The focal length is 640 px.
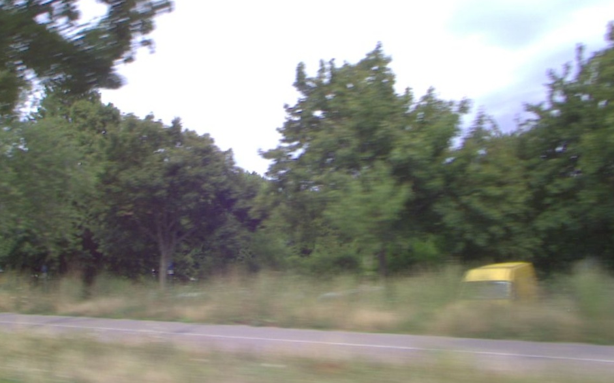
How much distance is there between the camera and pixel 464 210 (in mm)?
29208

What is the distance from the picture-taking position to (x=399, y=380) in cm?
689

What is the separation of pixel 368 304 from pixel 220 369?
6776 millimetres

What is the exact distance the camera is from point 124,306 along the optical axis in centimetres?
1518

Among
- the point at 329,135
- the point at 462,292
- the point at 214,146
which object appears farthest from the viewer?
the point at 214,146

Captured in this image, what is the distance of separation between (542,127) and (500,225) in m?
4.90

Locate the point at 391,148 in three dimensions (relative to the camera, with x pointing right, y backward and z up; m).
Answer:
(3.10, -24.73, 1.52)

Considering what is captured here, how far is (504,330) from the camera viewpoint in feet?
35.7

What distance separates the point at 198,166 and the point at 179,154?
4.33ft

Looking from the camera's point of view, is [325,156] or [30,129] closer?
[30,129]

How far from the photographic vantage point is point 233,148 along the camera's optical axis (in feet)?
120

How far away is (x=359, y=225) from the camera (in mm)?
16408

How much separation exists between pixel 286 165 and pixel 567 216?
12.1m

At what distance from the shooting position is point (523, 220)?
3048 centimetres

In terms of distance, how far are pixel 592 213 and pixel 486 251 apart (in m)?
4.07

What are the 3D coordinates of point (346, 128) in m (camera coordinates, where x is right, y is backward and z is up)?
(1.47, -25.81, 2.33)

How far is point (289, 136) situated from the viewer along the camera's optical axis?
2891cm

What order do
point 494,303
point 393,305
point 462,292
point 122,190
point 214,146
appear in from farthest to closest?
1. point 214,146
2. point 122,190
3. point 393,305
4. point 462,292
5. point 494,303

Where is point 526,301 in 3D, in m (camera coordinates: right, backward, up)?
(3.99, -12.11, -1.95)

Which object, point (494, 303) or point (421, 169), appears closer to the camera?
point (494, 303)

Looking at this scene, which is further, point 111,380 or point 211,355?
point 211,355

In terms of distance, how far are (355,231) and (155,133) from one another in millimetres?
17855

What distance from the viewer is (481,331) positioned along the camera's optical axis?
11.0 meters
